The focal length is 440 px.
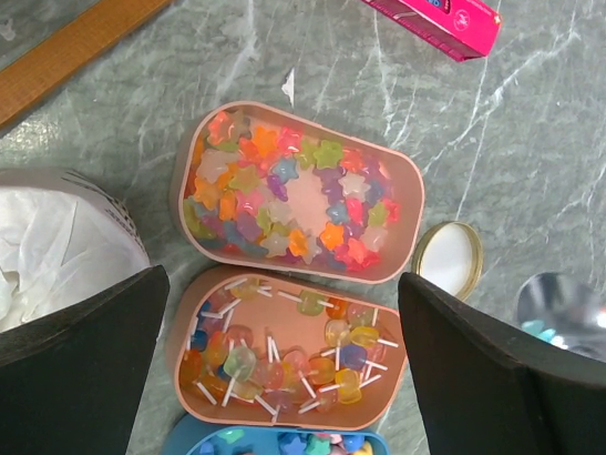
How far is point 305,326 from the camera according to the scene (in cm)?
35.1

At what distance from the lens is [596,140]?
52.9 centimetres

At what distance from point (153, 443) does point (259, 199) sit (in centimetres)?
19.2

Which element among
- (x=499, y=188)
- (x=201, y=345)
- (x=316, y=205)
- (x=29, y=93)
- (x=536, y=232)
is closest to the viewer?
(x=29, y=93)

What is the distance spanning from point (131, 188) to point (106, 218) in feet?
0.37

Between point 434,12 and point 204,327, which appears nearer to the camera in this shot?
point 204,327

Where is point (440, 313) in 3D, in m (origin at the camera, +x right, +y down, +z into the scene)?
(0.034, 0.021, 0.107)

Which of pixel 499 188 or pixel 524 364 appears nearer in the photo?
pixel 524 364

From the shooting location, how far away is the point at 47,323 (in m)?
0.09

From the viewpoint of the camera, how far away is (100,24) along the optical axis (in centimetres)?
23.6

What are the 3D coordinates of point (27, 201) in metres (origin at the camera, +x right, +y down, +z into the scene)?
(-0.102, -0.010, 0.157)

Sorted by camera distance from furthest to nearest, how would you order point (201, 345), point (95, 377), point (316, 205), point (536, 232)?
point (536, 232), point (316, 205), point (201, 345), point (95, 377)

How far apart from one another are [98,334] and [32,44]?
218 millimetres

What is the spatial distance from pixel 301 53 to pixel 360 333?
8.86 inches

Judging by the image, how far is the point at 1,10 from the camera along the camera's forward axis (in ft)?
0.76

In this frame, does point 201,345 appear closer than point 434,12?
Yes

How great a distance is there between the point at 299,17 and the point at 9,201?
9.53 inches

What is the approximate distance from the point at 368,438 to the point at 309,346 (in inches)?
3.94

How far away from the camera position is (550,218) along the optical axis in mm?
503

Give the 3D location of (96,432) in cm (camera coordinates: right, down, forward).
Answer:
(-4.8, 4.8, 10.0)

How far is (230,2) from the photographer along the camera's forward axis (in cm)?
29.2

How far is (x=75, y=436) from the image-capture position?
0.09 metres

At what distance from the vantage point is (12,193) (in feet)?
0.51
